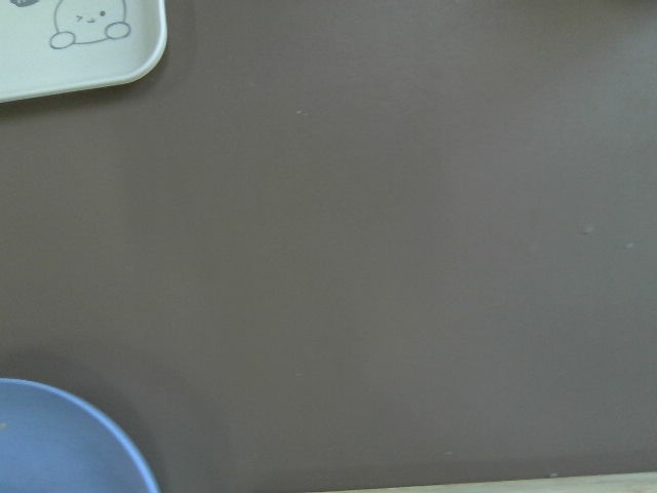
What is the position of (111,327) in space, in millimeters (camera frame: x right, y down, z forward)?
(-155, 58, 336)

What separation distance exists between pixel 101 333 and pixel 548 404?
0.309 meters

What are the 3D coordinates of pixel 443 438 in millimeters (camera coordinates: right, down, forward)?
(75, 127, 313)

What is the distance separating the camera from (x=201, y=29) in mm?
336

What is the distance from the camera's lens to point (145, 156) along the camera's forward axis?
337 mm

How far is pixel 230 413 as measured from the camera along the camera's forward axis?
1.072ft

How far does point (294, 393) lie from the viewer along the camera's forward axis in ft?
1.058

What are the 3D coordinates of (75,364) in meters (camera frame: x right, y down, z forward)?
(-0.181, 0.085, 0.338)

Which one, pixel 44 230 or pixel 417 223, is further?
pixel 44 230

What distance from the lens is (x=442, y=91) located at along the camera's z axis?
12.56 inches

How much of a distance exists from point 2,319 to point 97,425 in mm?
107

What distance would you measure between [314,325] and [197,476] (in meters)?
0.133

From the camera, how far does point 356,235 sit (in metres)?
0.322

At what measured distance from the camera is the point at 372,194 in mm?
322

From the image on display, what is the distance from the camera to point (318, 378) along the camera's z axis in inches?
12.64

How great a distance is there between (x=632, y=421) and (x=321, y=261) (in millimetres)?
225

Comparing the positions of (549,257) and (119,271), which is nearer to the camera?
(549,257)

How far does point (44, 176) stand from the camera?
1.128 feet

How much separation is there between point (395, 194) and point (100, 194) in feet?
0.688

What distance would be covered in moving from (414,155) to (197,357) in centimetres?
20.4
